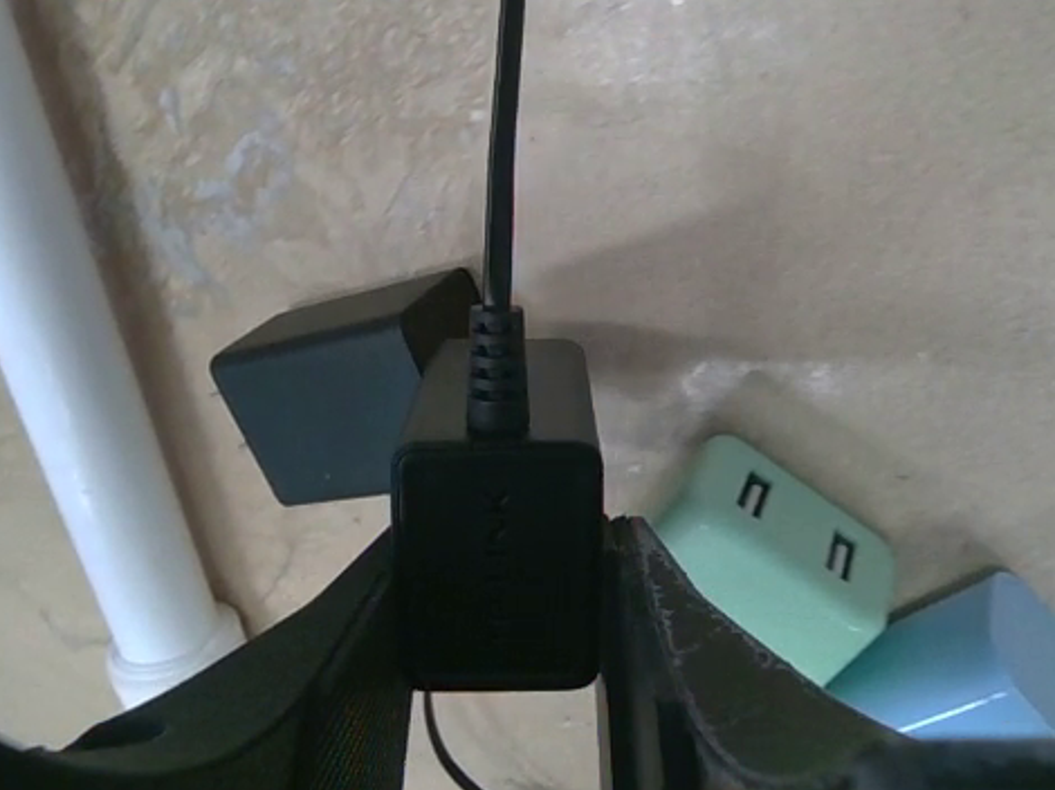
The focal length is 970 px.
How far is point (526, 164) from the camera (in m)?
0.168
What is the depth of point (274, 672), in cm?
8.8
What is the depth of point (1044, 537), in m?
0.162
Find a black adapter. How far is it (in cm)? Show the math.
Position in the image: (499, 519)
Edges: (393, 515), (602, 515)
Size in pixels = 602 - 393 = 209 px
Real size ~ 2.5 cm
Depth = focal length * real size / size in pixels = 970 * 2.5 / 209 = 11.6 cm
